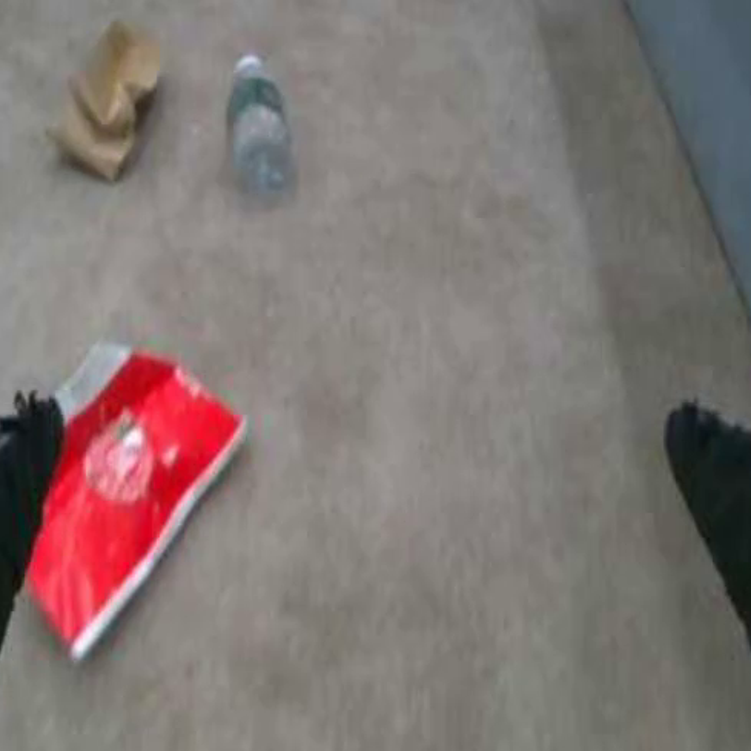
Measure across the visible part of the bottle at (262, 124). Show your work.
Physical span ~ 5.2 cm
Edges: (227, 129), (285, 121)
Span in pixels = sqrt((285 - 227)**2 + (129 - 121)**2) = 59 px
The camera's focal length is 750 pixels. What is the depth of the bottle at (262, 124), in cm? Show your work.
Depth = focal length * physical span / span in pixels = 750 * 5.2 / 59 = 66.1 cm
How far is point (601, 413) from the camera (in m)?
0.526
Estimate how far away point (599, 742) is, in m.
0.389
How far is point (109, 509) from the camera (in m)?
0.442
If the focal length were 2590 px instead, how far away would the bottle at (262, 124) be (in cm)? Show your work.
Depth = focal length * physical span / span in pixels = 2590 * 5.2 / 59 = 228.3 cm
